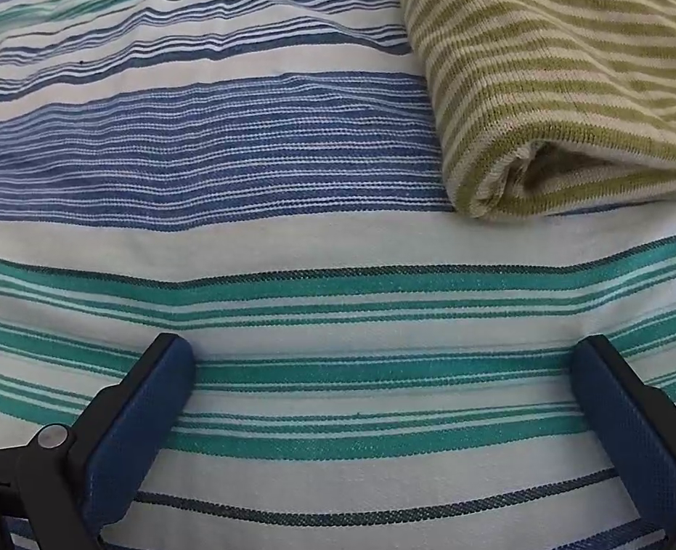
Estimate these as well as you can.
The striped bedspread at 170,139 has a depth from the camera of 11.8 cm.
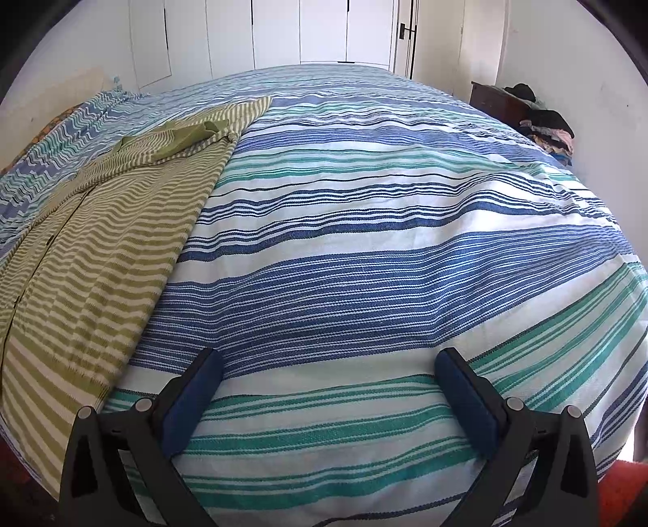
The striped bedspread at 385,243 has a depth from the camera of 12.8 cm.
